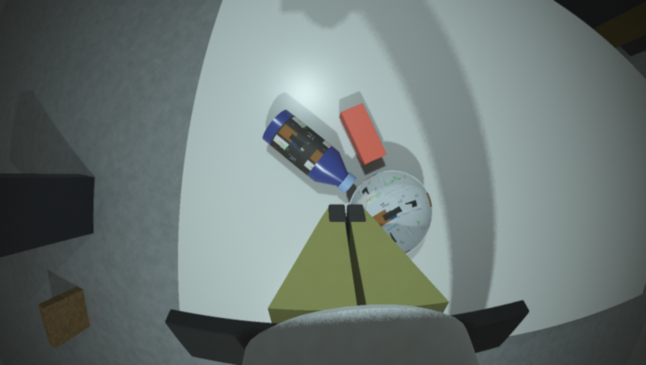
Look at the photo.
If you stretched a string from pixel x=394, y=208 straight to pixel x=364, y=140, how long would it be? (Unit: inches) Roughly 4.8 inches.
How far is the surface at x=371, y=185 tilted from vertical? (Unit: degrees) Roughly 38 degrees.
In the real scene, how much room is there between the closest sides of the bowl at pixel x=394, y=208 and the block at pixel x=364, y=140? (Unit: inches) Roughly 0.9 inches.
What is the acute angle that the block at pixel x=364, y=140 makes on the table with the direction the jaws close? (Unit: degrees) Roughly 65 degrees.
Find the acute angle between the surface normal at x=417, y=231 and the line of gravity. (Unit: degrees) Roughly 65 degrees.
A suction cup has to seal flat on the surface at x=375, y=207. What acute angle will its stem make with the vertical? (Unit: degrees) Roughly 0 degrees.
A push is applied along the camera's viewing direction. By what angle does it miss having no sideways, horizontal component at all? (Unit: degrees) Roughly 1 degree.
